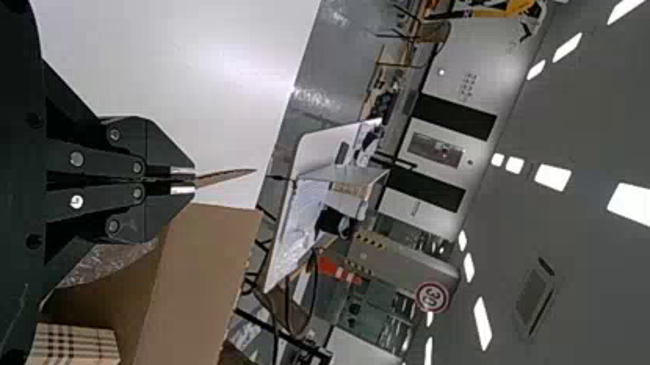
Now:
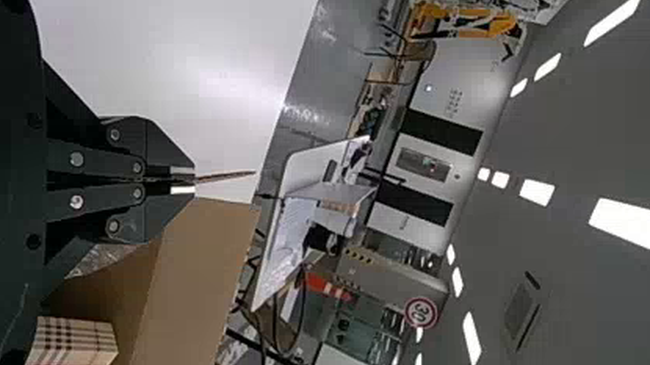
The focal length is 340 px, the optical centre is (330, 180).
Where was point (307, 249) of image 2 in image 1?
[319, 232]
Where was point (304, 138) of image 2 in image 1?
[315, 121]
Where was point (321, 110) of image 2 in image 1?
[333, 94]
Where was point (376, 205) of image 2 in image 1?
[388, 191]
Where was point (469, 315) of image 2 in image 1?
[480, 300]
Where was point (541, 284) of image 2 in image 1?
[554, 270]
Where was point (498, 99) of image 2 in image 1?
[514, 82]
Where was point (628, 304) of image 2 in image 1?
[646, 291]
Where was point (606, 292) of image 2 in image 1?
[623, 278]
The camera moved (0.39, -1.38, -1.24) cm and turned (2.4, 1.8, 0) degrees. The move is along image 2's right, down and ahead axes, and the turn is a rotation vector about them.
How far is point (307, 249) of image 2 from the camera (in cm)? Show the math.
Same point in image 1: (319, 232)
Lens distortion: small
With the camera's turn undone = (319, 232) rotated by (-2.4, -1.8, 0) degrees = (308, 247)
Disparity in y = 247 - 249 = -2 px, too small to triangulate
Estimated depth ≈ 163.3 cm
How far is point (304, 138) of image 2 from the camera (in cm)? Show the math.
Same point in image 1: (315, 121)
Lens distortion: small
With the camera's turn undone = (315, 121) rotated by (-2.4, -1.8, 0) degrees = (304, 135)
Disparity in y = 135 - 138 = -3 px, too small to triangulate
Estimated depth ≈ 318.4 cm
